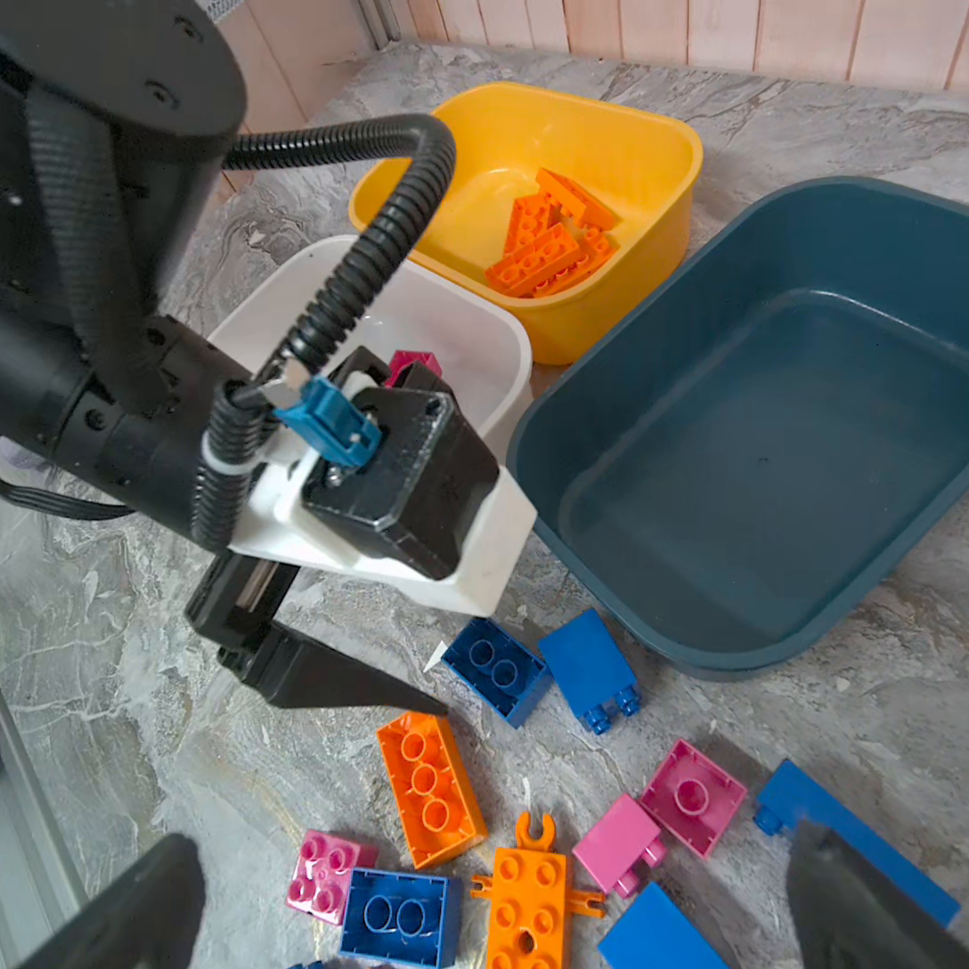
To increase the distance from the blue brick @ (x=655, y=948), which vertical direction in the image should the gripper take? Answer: Up.
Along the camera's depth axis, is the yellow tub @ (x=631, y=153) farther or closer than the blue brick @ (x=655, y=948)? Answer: Farther.
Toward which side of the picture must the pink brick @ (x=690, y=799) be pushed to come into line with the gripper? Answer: Left.
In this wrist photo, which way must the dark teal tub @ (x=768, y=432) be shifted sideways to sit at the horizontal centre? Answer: Left.
